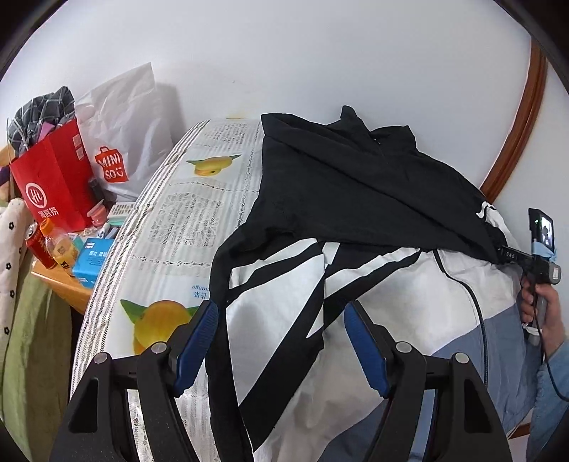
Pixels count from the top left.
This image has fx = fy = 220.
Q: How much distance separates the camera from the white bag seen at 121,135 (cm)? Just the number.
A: 31.3
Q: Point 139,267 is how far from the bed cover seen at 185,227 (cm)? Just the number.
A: 6.6
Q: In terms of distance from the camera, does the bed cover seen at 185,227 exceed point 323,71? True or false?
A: False
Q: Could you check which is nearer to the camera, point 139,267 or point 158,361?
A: point 158,361
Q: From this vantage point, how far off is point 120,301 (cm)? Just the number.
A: 15.7
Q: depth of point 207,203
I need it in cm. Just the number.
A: 24.7
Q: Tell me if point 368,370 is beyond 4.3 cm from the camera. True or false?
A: True
